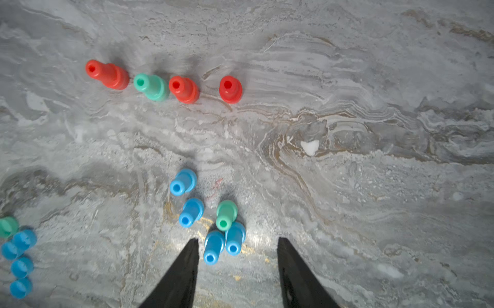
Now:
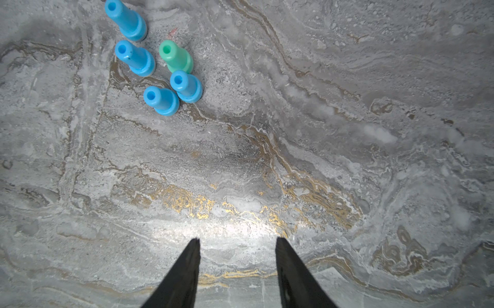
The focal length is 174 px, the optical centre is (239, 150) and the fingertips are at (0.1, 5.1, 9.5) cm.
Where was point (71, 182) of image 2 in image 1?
[131, 293]
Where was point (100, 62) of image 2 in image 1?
[155, 201]
